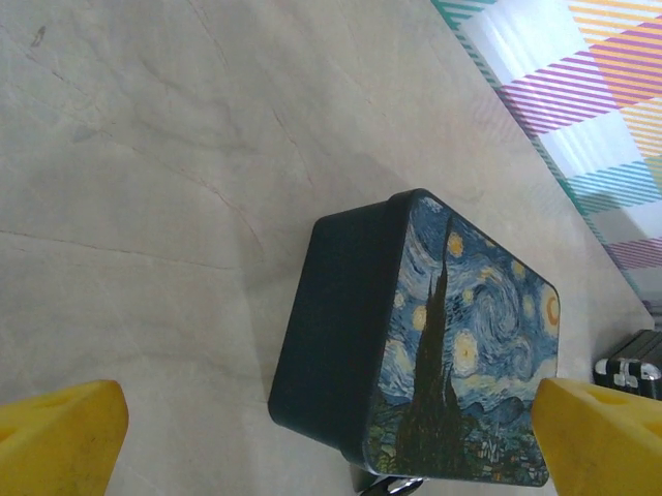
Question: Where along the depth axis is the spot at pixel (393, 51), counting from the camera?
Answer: around 32 centimeters

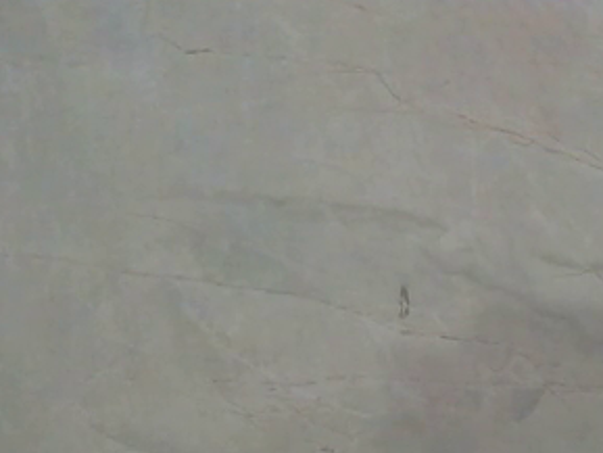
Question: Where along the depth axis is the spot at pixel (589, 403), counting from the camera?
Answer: around 18 centimeters

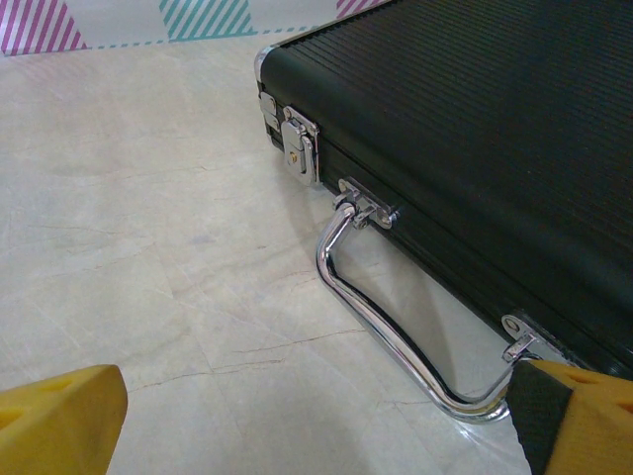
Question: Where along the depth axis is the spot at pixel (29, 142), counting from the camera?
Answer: around 28 centimeters

